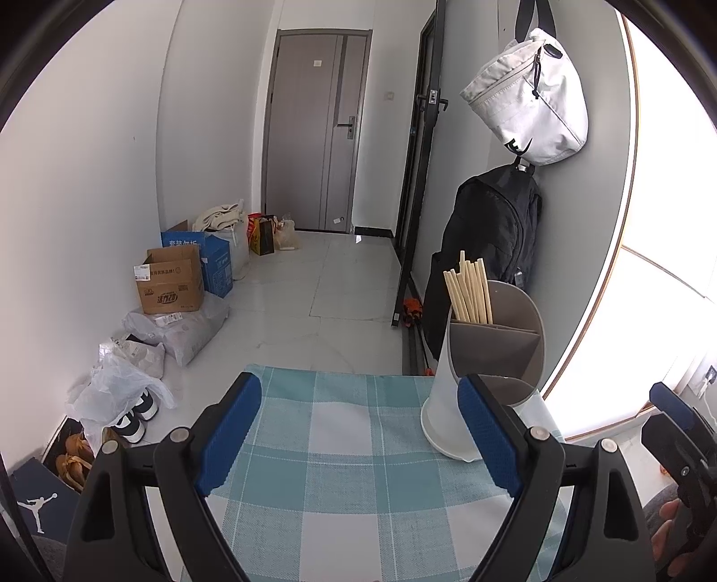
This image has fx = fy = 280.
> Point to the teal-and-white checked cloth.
341,452
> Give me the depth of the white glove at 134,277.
I can't spot any white glove.
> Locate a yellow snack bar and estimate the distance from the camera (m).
I don't see a yellow snack bar.
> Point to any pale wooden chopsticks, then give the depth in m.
468,293, 0.27 m
